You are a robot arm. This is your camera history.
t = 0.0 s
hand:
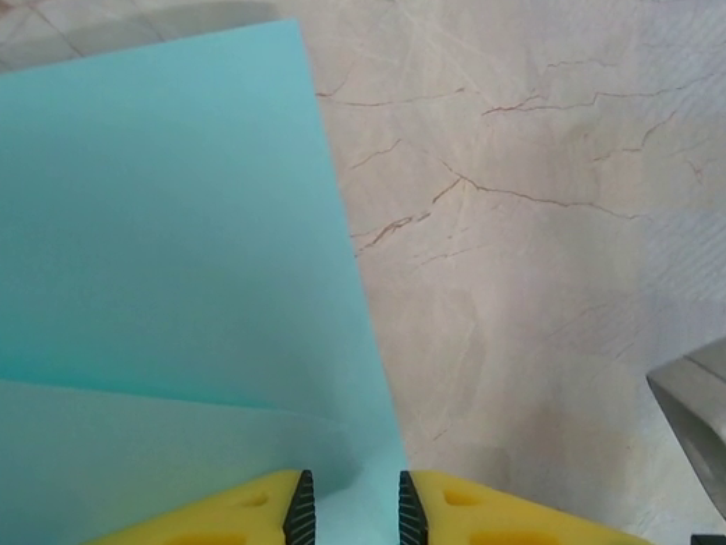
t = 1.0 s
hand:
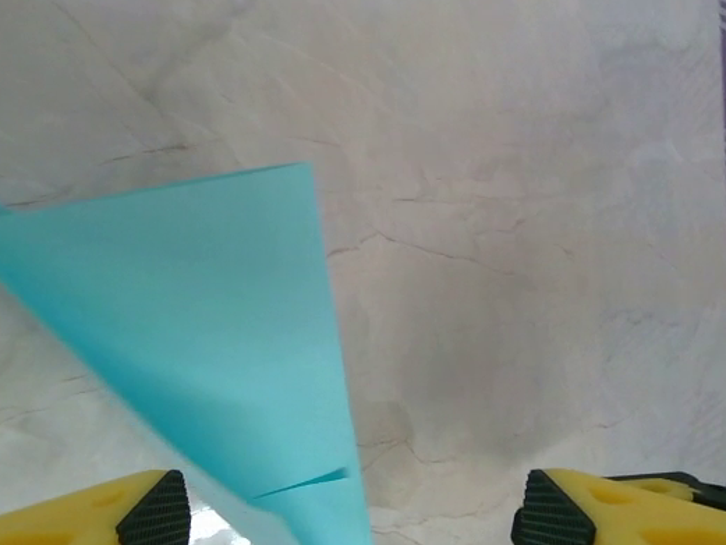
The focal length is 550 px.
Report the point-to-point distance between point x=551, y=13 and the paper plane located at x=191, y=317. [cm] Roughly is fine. I get 26 centimetres.
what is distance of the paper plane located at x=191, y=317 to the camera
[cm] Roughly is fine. The depth is 16 centimetres.
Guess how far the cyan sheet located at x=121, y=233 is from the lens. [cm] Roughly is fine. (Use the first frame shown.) About 7 centimetres from the camera.
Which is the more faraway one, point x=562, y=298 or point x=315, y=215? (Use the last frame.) Point x=562, y=298 is further away.
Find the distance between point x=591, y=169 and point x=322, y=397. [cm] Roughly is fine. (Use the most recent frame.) The distance is about 23 centimetres.
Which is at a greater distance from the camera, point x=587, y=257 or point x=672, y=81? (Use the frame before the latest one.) Point x=672, y=81 sits farther back.
